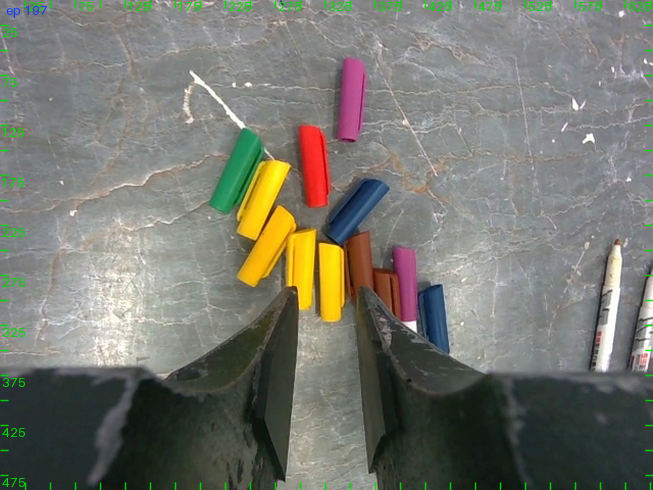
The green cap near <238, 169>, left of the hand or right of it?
left
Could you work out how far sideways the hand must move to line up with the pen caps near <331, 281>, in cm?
right 0.2 centimeters
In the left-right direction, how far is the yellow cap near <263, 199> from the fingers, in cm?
left 3.1 centimeters
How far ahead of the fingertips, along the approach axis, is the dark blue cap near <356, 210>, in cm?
approximately 6.7 centimeters
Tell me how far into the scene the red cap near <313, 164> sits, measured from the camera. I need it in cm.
approximately 20.3 centimeters
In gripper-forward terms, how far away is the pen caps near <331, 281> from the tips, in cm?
approximately 3.8 centimeters
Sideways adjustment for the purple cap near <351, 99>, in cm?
right 1.3 centimeters
